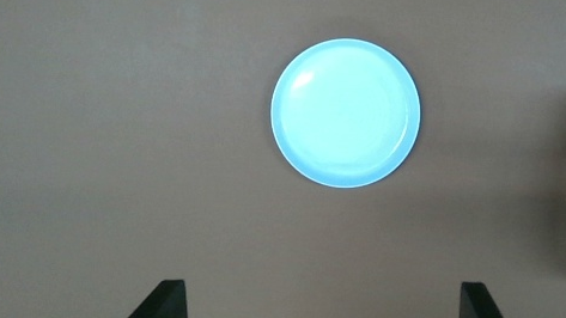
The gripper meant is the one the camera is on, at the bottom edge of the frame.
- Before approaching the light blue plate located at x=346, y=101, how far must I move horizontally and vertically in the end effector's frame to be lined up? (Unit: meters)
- The in-plane displacement from the gripper axis to the light blue plate located at x=346, y=101 amounts to 0.002 meters to the right and 0.065 meters up.
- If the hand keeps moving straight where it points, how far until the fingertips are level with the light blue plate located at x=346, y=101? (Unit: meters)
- The fingertips would come level with the light blue plate located at x=346, y=101 after a forward move of 0.433 meters.
